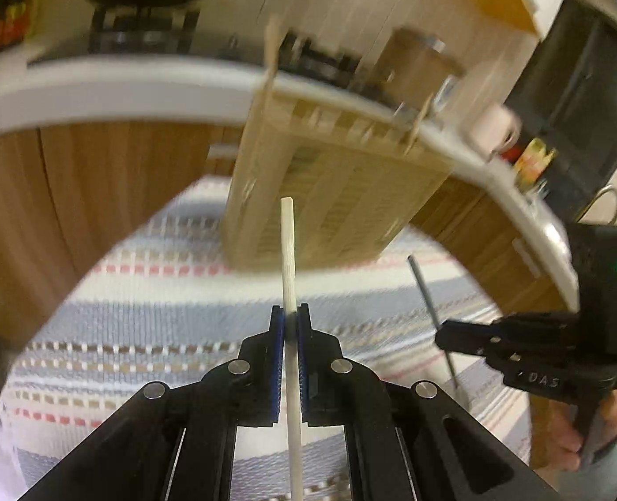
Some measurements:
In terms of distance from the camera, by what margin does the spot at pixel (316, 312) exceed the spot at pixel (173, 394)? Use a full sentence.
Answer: How much farther the spot at pixel (316, 312) is than the spot at pixel (173, 394) from the camera: 18.2 cm.
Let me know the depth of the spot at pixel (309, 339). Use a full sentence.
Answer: The distance between the camera and the spot at pixel (309, 339) comes out to 9.7 cm.
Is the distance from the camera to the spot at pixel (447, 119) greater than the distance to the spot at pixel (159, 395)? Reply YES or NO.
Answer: YES
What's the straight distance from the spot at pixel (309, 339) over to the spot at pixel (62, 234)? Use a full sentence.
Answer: From the spot at pixel (309, 339) to the spot at pixel (62, 234) it is 43.0 cm.
